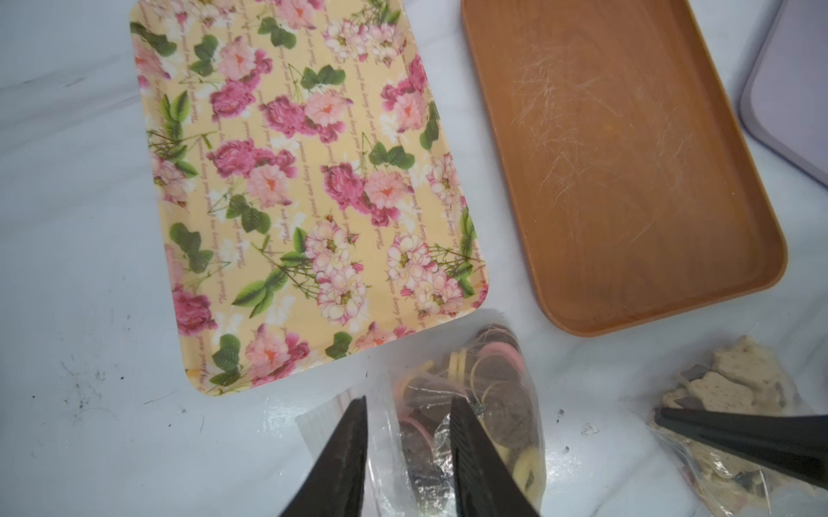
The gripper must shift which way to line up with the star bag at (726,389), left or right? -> right
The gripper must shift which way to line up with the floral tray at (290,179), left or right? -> left
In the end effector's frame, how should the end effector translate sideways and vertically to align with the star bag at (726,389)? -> 21.1 centimeters right, then 7.6 centimeters down
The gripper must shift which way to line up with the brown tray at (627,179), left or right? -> right
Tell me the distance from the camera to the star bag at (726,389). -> 19.3 centimeters
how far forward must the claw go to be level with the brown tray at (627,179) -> 18.4 centimeters
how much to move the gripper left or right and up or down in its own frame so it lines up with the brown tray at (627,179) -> 18.5 centimeters right, then 2.8 centimeters up
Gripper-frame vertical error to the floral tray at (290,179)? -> 3.4 centimeters up
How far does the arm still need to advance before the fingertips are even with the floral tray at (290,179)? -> 16.0 centimeters
